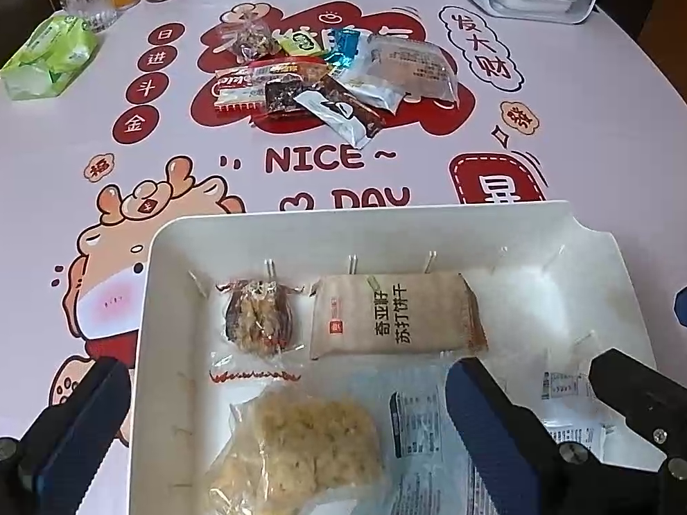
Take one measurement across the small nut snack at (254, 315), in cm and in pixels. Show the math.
Real size ≈ 6.6 cm
Opposite edges: (254, 280), (256, 377)
Size in the image = √((256 − 254)² + (377 − 280)²) = 97 px
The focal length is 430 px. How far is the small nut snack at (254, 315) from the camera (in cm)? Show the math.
Depth = focal length × real size ÷ size in the image = 430 × 6.6 ÷ 97 = 29.3 cm
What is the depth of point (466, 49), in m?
0.489
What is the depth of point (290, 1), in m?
0.575
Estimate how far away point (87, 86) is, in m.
0.493
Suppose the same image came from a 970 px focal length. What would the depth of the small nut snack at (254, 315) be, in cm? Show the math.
Depth = focal length × real size ÷ size in the image = 970 × 6.6 ÷ 97 = 66.0 cm
